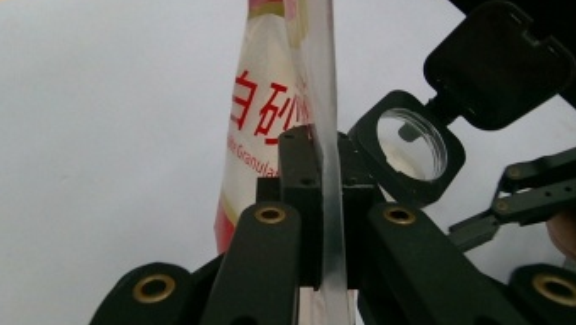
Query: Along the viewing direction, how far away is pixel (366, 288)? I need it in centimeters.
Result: 8.1 cm
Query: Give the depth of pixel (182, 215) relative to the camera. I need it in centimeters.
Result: 26.2 cm
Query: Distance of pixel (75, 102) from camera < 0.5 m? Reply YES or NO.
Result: YES
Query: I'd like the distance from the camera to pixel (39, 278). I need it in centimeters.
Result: 21.6 cm
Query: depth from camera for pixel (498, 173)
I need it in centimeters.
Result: 38.9 cm
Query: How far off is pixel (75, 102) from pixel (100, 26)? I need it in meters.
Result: 0.080 m
